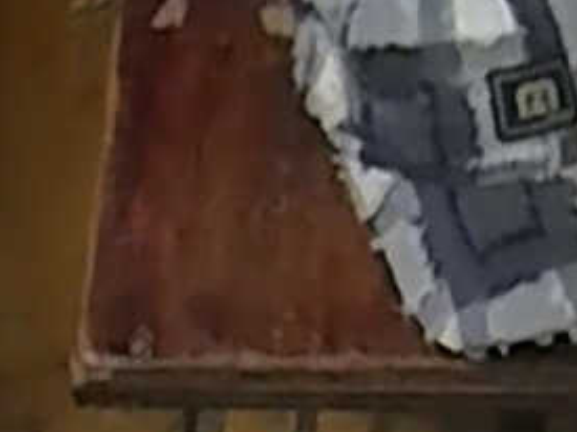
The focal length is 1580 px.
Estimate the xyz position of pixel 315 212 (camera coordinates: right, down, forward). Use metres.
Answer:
(0.013, -0.002, 0.775)

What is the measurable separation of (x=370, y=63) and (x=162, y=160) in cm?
13.1

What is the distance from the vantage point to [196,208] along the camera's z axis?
2.564ft

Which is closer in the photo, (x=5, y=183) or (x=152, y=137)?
(x=152, y=137)

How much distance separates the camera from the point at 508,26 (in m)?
0.717

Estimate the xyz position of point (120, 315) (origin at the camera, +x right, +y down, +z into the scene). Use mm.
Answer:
(-79, 47, 757)

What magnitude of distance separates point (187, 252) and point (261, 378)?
74 millimetres

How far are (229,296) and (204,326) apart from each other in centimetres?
2.0

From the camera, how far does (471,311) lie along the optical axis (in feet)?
2.313

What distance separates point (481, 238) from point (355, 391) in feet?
0.311

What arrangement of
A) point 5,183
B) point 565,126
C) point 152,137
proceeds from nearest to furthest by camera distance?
point 565,126, point 152,137, point 5,183

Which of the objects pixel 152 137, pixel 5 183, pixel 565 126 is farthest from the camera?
pixel 5 183

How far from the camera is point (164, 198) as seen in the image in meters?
0.795

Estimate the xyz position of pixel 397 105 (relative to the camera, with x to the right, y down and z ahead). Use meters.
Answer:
(0.051, -0.052, 0.739)

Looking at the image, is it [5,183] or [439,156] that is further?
[5,183]

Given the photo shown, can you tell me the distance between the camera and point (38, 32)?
4.671ft

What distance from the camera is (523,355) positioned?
711 millimetres

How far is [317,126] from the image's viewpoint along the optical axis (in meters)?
0.795

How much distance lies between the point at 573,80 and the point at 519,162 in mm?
46

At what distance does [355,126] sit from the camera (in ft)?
2.488

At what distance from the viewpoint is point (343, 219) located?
0.775 m

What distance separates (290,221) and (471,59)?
126 millimetres
